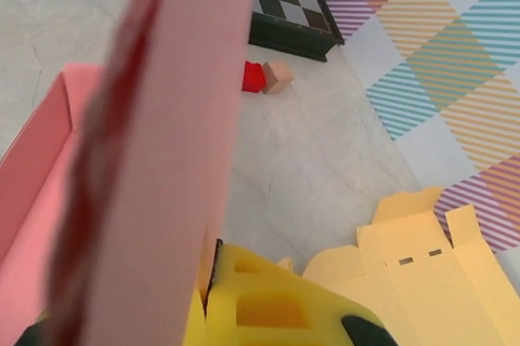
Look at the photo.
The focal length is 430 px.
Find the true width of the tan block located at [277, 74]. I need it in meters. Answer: Approximately 0.034 meters.
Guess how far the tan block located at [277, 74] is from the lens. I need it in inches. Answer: Estimated at 20.3 inches.
